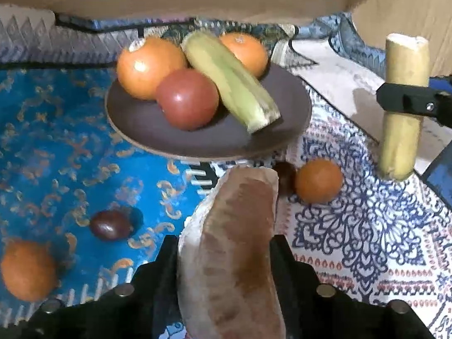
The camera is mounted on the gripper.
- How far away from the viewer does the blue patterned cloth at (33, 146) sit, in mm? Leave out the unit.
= 183
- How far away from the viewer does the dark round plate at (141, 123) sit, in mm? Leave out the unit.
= 207
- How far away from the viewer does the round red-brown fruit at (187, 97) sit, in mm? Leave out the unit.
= 181
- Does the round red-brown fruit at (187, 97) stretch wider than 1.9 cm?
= Yep.
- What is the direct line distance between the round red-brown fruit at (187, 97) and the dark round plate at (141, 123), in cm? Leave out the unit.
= 5.3
